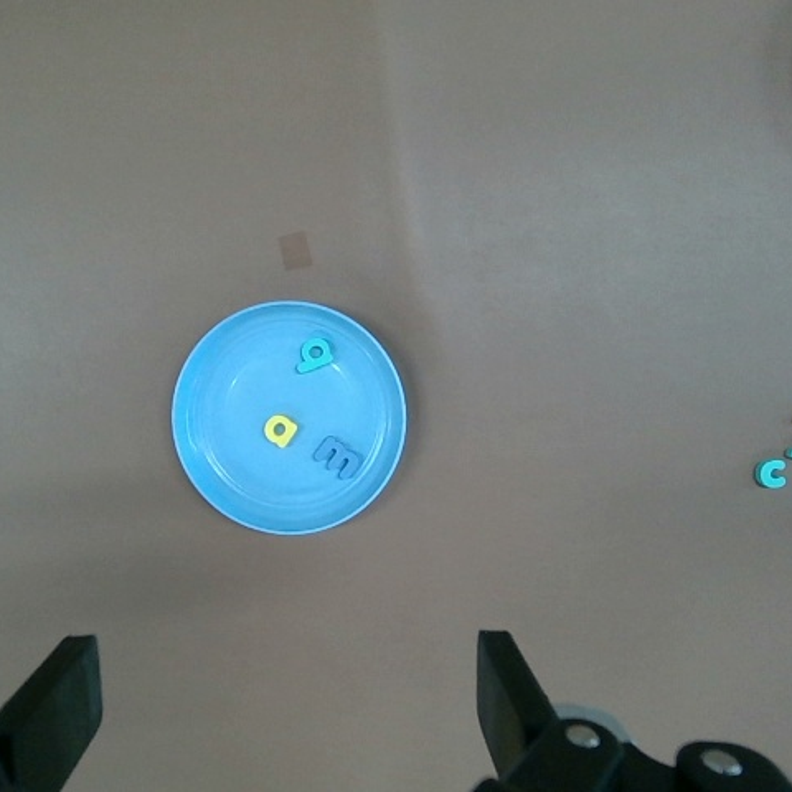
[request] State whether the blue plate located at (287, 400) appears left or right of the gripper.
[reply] It's left for the blue plate located at (287, 400).
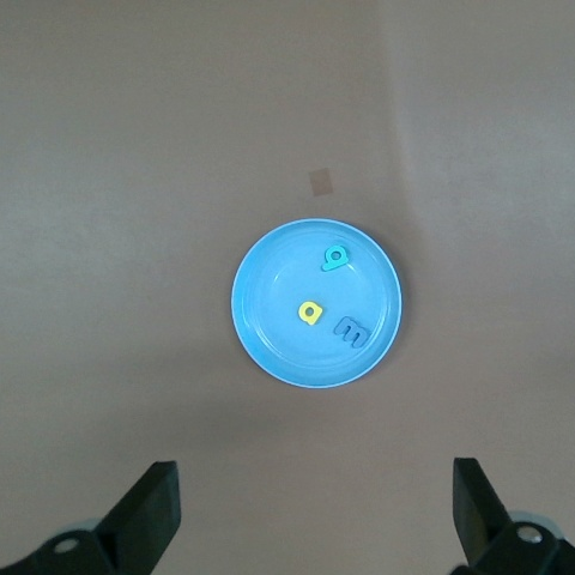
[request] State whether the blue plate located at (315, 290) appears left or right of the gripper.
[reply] It's left for the blue plate located at (315, 290).
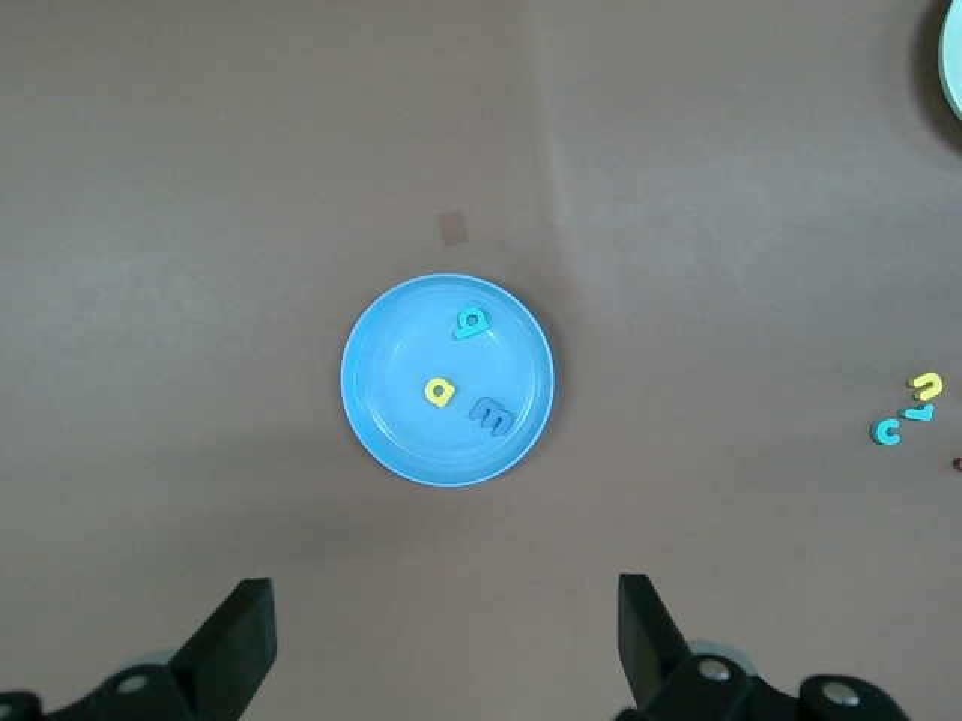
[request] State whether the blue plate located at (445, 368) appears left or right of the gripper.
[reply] It's left for the blue plate located at (445, 368).
